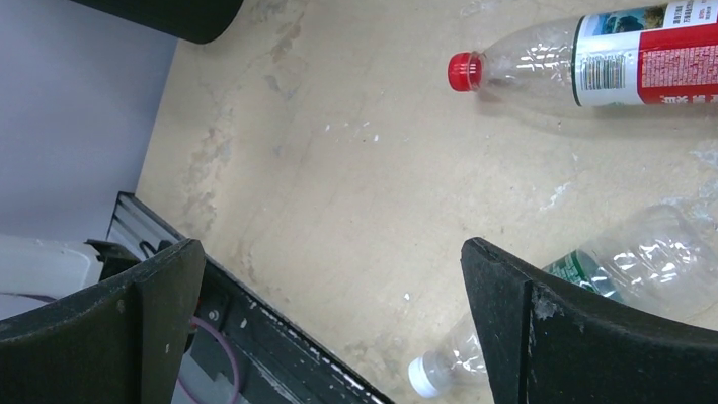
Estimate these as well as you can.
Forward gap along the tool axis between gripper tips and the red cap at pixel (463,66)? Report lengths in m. 0.225 m from the fingertips.
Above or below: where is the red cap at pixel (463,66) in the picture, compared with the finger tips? The red cap at pixel (463,66) appears above the finger tips in the picture.
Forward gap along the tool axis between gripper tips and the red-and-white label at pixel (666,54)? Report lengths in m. 0.145 m from the fingertips.
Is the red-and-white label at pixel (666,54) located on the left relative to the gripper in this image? no
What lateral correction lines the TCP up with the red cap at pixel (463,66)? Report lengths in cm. Just about 10.5 cm to the right.
